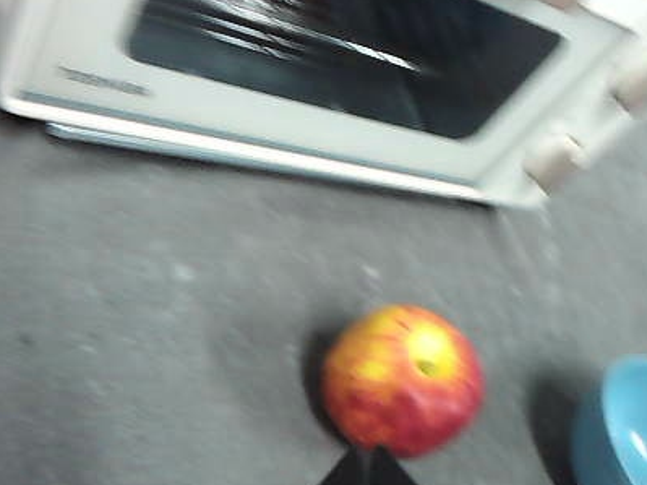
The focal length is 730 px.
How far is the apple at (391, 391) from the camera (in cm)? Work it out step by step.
Real size ≈ 7.5 cm
Edge pixels: (346, 437), (455, 328)
Size in pixels = sqrt((455 - 346)^2 + (437 - 328)^2) = 154 px
Depth = focal length * real size / size in pixels = 730 * 7.5 / 154 = 35.6 cm
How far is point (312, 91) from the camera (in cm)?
38.8
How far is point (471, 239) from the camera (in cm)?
53.6
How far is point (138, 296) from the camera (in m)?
0.353
